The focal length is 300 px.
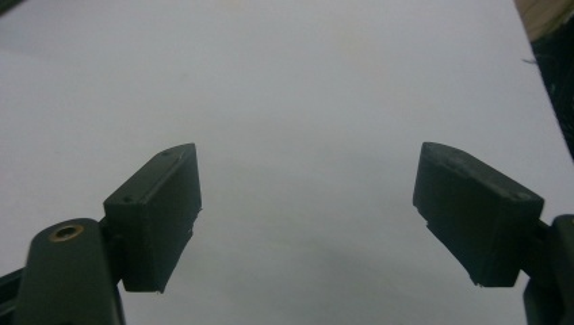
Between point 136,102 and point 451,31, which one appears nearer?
point 136,102

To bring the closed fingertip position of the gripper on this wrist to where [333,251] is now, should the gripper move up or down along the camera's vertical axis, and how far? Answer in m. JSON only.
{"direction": "down", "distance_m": 0.035}

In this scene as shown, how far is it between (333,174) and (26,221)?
14.8cm

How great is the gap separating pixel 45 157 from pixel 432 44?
0.915 feet

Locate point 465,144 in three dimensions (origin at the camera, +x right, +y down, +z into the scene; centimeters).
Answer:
(11.2, -1.1, 18.3)

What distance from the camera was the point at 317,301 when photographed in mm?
124

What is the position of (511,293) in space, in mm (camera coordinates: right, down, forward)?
(102, 60, 133)

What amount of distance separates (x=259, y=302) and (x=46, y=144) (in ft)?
0.46

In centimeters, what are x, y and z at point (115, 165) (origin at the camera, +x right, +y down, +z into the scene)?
(-8.9, 0.2, 15.2)

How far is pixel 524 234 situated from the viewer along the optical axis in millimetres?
67

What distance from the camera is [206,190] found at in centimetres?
14.9

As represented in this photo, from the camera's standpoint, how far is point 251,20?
0.776 ft

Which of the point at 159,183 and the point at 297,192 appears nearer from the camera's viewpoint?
the point at 159,183

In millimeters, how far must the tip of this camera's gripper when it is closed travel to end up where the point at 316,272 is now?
47

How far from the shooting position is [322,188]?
0.510 ft

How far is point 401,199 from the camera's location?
15.6 centimetres

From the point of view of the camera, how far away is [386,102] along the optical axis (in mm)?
197

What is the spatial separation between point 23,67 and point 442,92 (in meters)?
0.28

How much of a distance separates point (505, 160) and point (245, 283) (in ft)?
0.55

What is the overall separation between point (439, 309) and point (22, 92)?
252 millimetres

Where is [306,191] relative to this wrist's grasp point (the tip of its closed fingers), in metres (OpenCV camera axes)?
(0.002, 0.009, 0.041)

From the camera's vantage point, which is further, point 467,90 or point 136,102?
point 467,90

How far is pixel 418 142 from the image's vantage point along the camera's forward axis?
0.18m

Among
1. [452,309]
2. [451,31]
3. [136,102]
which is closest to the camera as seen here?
[452,309]

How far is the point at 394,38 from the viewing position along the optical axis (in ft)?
0.79

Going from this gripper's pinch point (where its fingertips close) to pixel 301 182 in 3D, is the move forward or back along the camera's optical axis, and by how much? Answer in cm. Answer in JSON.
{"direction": "forward", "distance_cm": 4.4}

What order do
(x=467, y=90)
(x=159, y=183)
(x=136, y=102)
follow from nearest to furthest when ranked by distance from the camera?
(x=159, y=183) < (x=136, y=102) < (x=467, y=90)
